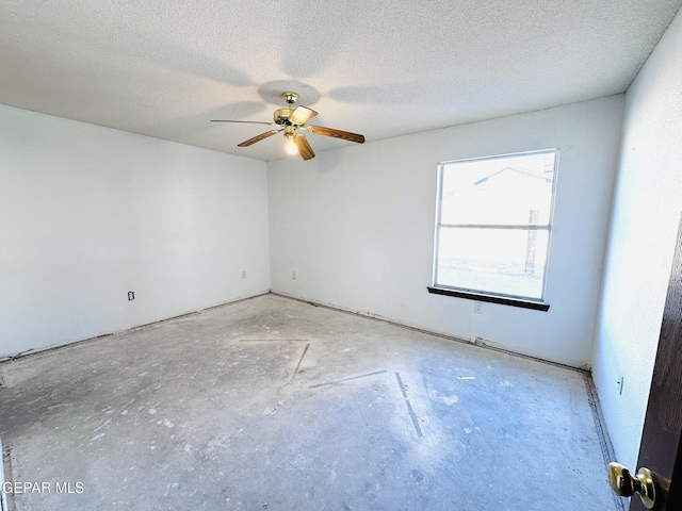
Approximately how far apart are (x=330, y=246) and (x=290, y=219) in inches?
37.8

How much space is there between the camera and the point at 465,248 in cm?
318

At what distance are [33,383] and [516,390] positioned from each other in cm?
393

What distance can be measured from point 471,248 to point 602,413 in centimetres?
171

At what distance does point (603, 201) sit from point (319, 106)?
2559 millimetres

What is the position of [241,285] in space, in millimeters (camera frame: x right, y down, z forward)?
(-1691, 516, 4773)

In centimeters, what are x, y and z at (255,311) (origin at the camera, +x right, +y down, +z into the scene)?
(-128, 83, 419)

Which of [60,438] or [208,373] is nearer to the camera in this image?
[60,438]

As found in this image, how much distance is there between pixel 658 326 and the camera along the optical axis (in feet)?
4.17

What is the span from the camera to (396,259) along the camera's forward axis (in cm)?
361

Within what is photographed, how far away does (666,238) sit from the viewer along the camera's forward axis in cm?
128

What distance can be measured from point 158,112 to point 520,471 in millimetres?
3879

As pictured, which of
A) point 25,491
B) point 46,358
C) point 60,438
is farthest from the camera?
point 46,358

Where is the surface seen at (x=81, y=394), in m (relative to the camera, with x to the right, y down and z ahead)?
(-2.00, 1.07, 2.17)

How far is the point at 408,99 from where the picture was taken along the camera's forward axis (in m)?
2.37

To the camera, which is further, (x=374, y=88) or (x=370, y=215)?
(x=370, y=215)

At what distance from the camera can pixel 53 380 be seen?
2.35 meters

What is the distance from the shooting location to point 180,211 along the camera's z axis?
3883mm

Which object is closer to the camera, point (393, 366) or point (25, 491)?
point (25, 491)

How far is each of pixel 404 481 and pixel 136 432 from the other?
1.66 m

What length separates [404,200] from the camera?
11.4 feet

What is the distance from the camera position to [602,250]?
2.41 meters

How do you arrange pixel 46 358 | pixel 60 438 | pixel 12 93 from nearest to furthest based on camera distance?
pixel 60 438 → pixel 12 93 → pixel 46 358
